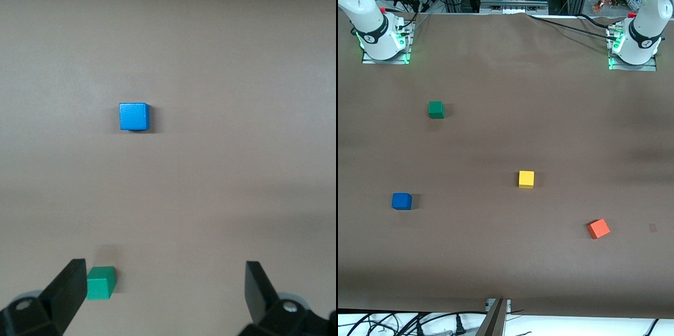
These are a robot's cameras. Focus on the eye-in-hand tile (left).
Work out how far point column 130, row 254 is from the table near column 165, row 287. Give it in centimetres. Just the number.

11.3

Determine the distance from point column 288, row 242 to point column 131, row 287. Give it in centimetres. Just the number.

37.1

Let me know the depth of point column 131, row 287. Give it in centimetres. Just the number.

62.9

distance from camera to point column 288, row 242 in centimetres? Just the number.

58.2

